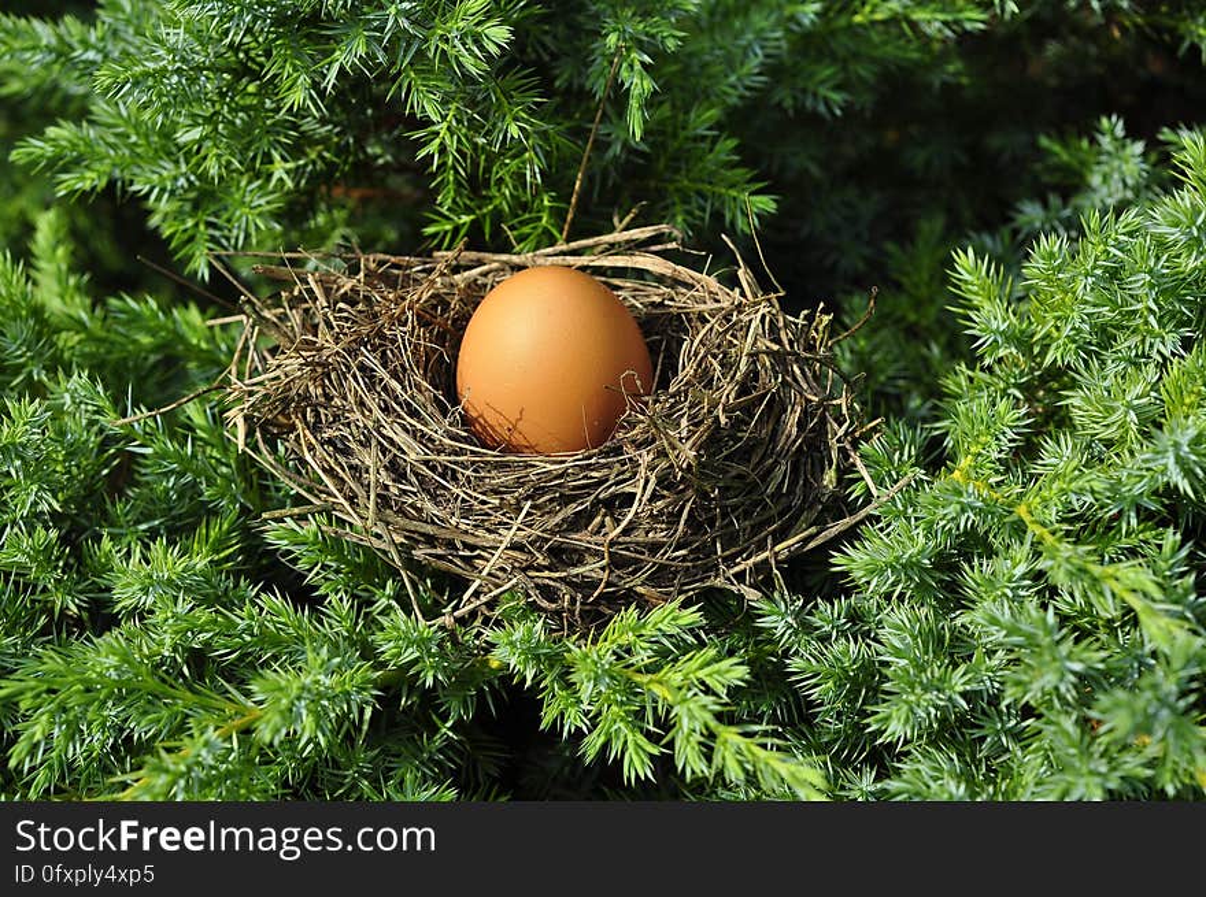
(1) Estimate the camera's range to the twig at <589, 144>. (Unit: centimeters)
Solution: Seen from the camera, the twig at <589, 144> lies at a depth of 43.4 cm.
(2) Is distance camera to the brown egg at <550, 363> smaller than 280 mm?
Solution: No
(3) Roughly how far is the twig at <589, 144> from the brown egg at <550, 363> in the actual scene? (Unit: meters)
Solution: The vector from the twig at <589, 144> to the brown egg at <550, 363> has a length of 0.068 m.
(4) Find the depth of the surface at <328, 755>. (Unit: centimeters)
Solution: From the viewpoint of this photo, the surface at <328, 755> is 38.6 cm away.
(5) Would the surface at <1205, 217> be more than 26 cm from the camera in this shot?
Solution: Yes
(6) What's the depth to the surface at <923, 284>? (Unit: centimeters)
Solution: The range from the camera to the surface at <923, 284> is 49.5 cm.
